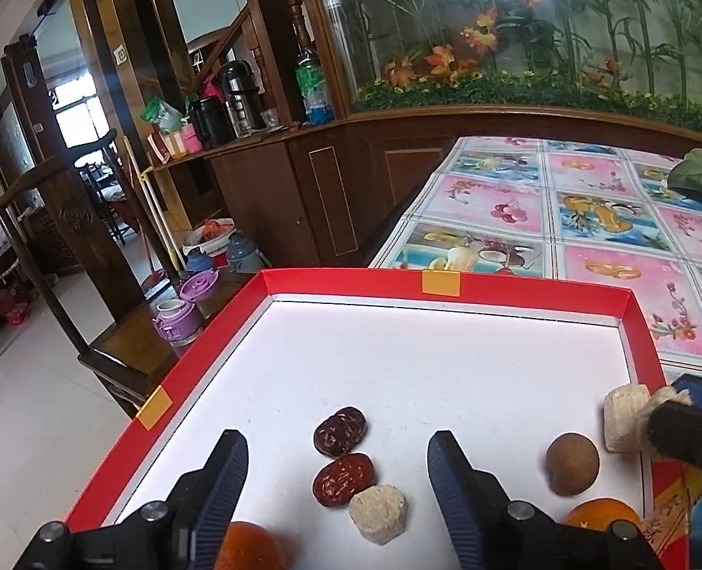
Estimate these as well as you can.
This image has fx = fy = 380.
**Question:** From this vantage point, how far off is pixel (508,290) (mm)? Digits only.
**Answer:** 218

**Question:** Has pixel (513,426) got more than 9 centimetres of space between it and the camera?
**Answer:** yes

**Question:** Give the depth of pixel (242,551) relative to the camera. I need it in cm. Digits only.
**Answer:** 10.2

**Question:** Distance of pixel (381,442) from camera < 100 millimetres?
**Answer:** no

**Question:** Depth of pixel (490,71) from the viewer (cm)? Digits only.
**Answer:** 113.7

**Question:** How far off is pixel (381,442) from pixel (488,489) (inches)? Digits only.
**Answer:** 3.7

